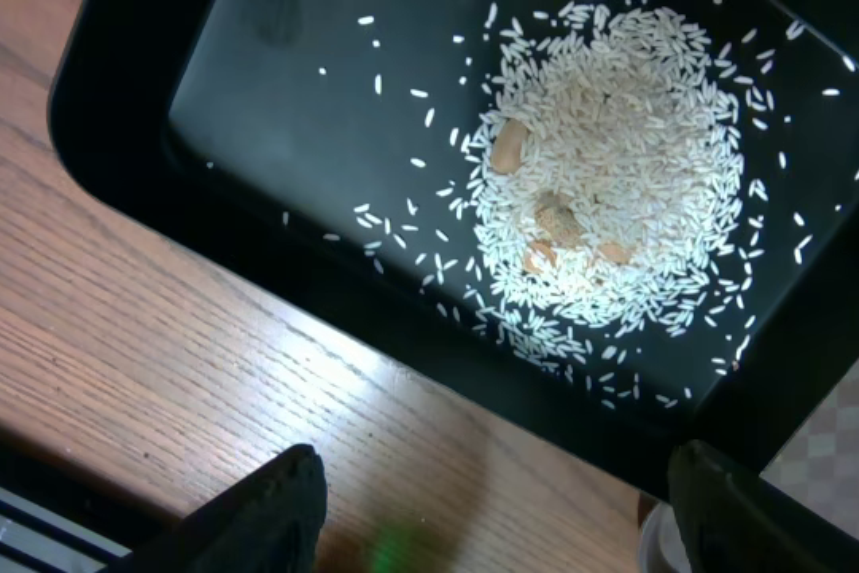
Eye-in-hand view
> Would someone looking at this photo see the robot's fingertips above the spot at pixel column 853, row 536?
Yes.
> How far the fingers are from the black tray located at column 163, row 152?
17.9 cm.
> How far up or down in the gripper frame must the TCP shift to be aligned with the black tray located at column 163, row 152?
Up 3.3 cm.
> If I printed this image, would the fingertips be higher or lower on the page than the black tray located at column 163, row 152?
Lower.
